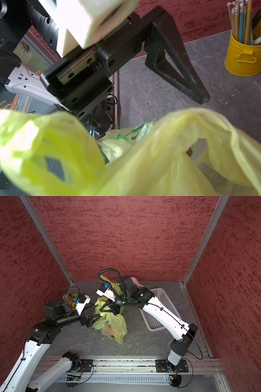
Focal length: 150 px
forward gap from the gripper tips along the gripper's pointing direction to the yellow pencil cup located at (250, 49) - 306 millimetres
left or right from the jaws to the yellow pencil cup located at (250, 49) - right
